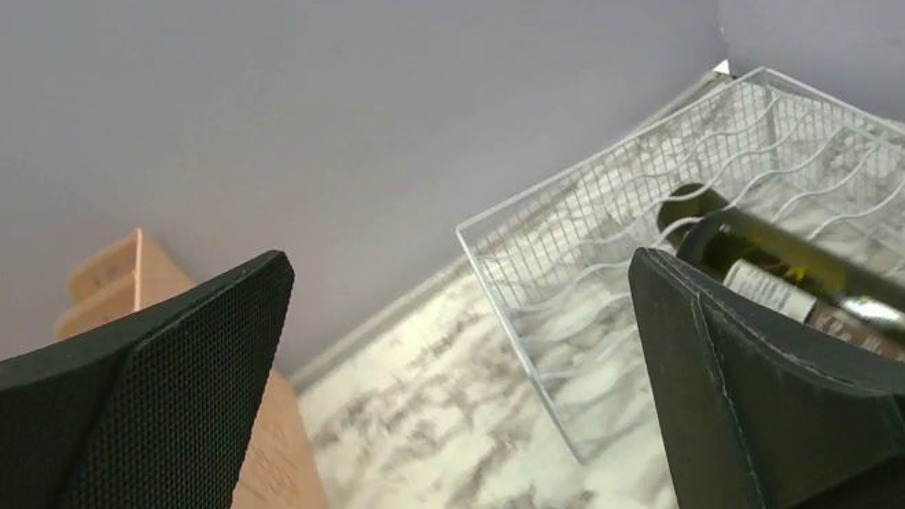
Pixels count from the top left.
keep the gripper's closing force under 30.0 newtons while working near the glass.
Estimate the left/right move needed to align the gripper with the spot located at <850, 292>. -> Roughly 0.188 metres to the right.
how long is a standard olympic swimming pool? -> an olympic swimming pool is 50 metres long.
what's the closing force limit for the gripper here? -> the closing force should stay under 30.0 newtons.
Along the approach axis only, how far from the fingertips to the spot located at <850, 292>? -> The spot located at <850, 292> is 0.065 metres ahead.
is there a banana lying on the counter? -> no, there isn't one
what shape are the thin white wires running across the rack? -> they're wavy, curving up and down along their length.
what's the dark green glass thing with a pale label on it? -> a glass bottle
